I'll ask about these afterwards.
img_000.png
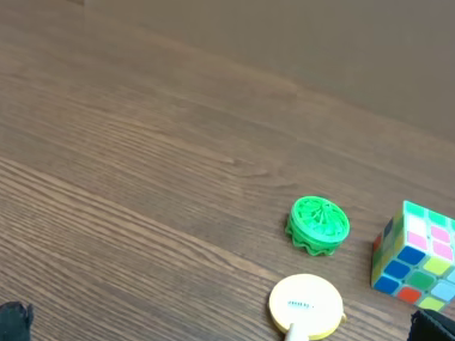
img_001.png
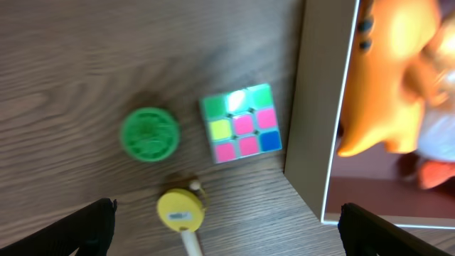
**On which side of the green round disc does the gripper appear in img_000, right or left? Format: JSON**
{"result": "left"}

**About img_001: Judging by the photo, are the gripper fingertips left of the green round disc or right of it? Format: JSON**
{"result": "right"}

